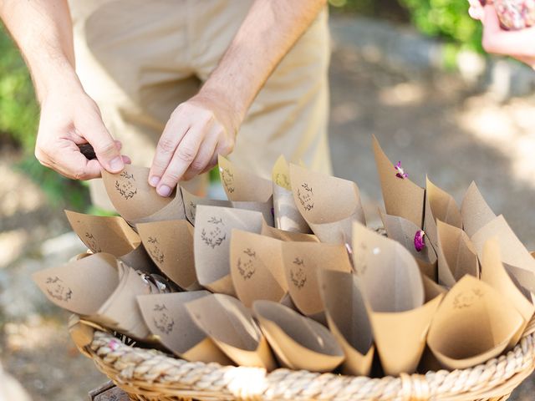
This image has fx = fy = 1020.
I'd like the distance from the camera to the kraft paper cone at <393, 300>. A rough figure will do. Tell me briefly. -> It's 104 cm away.
